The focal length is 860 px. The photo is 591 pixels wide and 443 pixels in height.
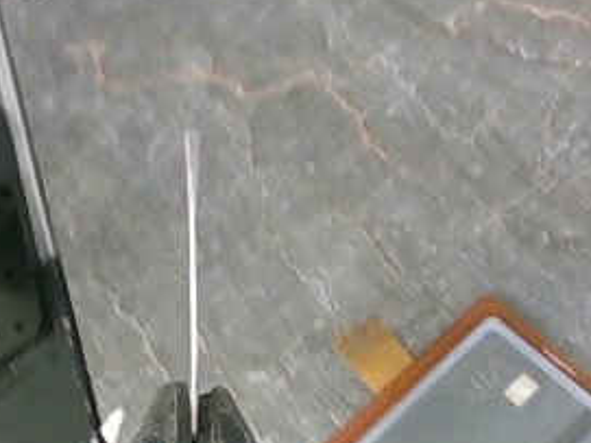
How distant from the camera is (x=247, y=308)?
0.41 m

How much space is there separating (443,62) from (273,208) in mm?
106

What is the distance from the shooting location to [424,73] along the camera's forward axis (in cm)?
42.8

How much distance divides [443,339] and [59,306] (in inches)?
8.51

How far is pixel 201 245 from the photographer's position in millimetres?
436

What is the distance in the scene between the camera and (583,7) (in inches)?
16.02

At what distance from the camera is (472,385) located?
0.33m

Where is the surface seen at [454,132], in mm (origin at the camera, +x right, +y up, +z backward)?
(71, 40, -404)

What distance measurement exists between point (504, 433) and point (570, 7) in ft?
0.66

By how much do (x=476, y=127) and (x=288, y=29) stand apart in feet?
0.44

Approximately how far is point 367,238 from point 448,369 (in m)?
0.08

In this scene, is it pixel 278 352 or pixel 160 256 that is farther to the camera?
pixel 160 256

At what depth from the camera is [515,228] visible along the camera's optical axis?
0.37 m

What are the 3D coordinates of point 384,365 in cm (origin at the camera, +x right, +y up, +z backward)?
(3.7, -6.0, -35.8)

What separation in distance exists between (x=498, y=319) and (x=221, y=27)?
25.6cm

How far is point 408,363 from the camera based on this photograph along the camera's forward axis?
35.3 centimetres

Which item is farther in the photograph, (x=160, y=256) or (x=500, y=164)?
(x=160, y=256)

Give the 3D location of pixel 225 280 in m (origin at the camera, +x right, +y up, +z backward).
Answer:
(-0.035, -0.029, -0.419)

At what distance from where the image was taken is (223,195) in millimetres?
445

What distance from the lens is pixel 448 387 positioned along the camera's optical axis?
33.6 cm
